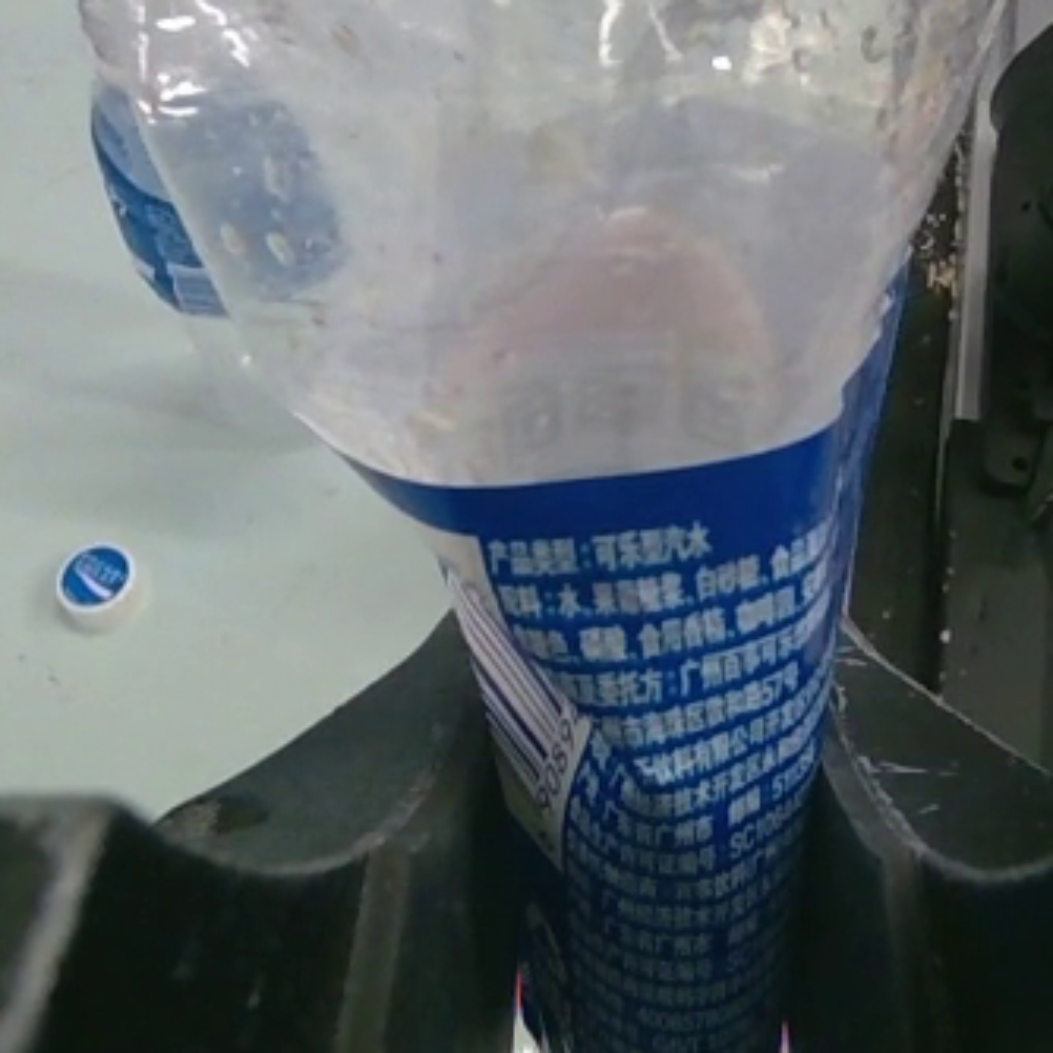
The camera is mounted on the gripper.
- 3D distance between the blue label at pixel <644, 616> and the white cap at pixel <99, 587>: 436 mm
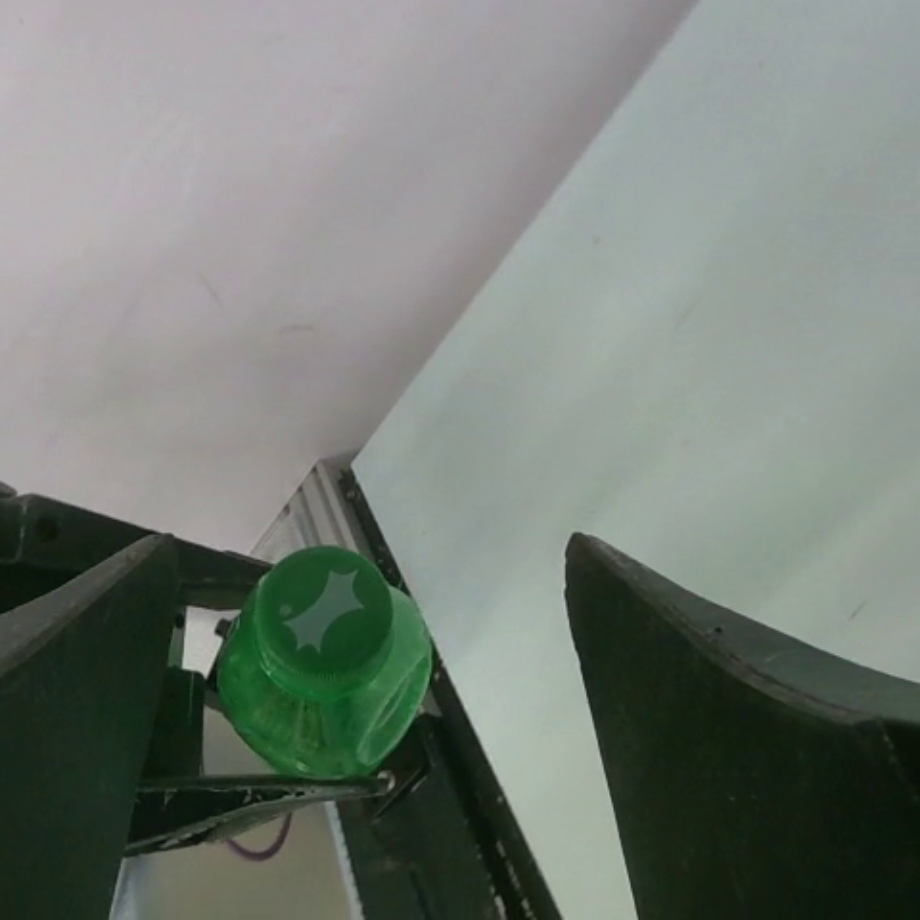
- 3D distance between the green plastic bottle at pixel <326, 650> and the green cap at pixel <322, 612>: 8 mm
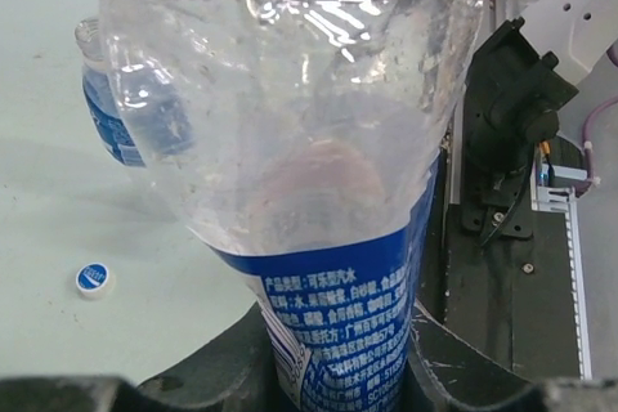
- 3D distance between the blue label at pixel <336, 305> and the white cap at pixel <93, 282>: 432 mm
